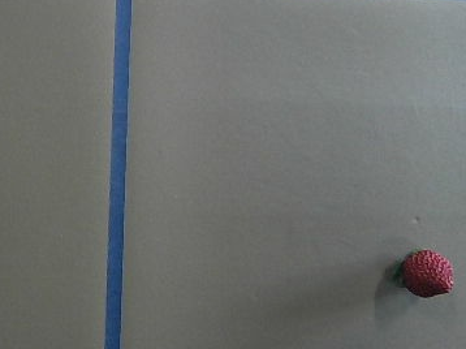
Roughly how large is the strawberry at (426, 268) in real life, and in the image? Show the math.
Real size ≈ 2.9 cm
Endpoints: (426, 250), (426, 296)
Size in pixels = 296 - 250 = 46 px
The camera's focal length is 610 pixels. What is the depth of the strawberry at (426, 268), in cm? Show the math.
Depth = focal length · real size / size in pixels = 610 · 2.9 / 46 = 38.5 cm
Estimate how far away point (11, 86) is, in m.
0.376
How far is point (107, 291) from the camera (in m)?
0.383
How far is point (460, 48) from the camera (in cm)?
42.1
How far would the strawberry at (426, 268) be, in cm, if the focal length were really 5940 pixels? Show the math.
Depth = focal length · real size / size in pixels = 5940 · 2.9 / 46 = 374.5 cm
